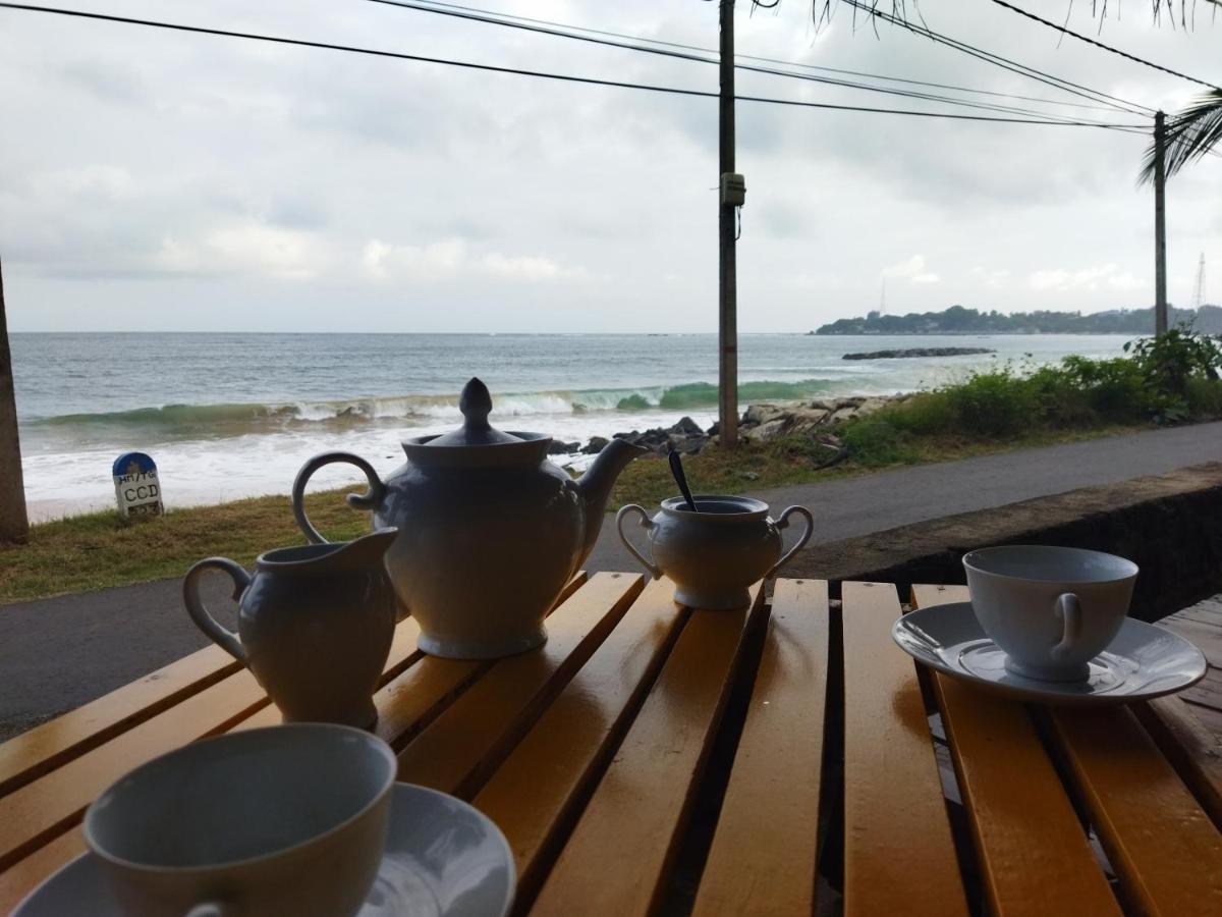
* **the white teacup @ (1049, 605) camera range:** 596 millimetres
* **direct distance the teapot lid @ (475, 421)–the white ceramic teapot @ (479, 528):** 79 millimetres
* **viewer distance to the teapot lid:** 704 millimetres
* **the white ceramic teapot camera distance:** 657 millimetres
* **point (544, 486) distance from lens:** 683 millimetres
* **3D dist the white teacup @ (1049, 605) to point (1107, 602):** 29 millimetres
